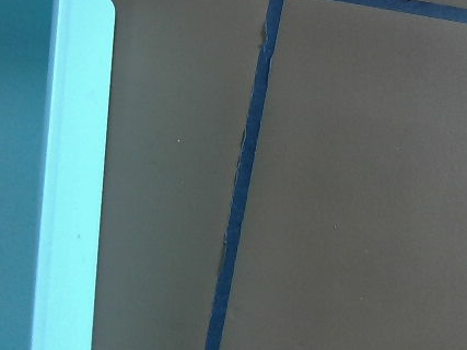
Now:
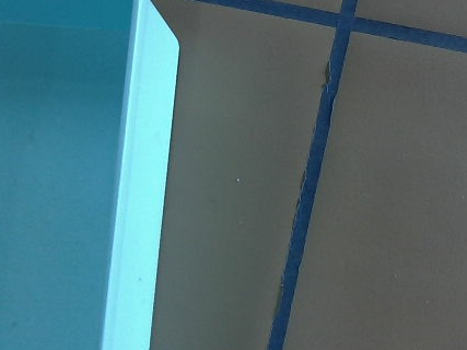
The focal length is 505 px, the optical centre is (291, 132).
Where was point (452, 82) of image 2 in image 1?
[383, 39]
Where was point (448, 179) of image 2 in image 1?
[383, 133]
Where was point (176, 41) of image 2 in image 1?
[111, 3]
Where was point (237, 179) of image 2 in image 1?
[178, 140]
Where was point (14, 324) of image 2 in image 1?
out of view
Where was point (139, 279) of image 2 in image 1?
[77, 236]
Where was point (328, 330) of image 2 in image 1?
[272, 284]
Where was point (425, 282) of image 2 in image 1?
[364, 232]
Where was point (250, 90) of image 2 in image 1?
[189, 52]
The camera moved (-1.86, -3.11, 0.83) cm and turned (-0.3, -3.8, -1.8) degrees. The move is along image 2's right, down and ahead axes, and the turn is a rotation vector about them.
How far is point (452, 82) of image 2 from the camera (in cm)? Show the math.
Match in image 1: (383, 39)
Lens distortion: small
With the camera's turn undone = (383, 39) rotated by (0.3, 3.8, 1.8) degrees = (421, 38)
Disparity in y = 38 - 82 = -44 px
Pixels from centre = 38 - 132 = -94 px
Depth = (focal length * move down - pixels from centre * move ahead) / disparity = (505 * (-3.11) - (-94) * 0.83) / (-44) = (-1570.55 - (-78.02)) / (-44) = -1492.53 / (-44) = 33.9 cm
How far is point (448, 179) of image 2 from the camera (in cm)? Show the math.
Match in image 1: (383, 133)
Lens distortion: small
With the camera's turn undone = (383, 133) rotated by (0.3, 3.8, 1.8) degrees = (418, 134)
Disparity in y = 134 - 179 = -45 px
Pixels from centre = 134 - 132 = 2 px
Depth = (focal length * move down - pixels from centre * move ahead) / disparity = (505 * (-3.11) - 2 * 0.83) / (-45) = (-1570.55 - 1.66) / (-45) = -1572.21 / (-45) = 34.9 cm
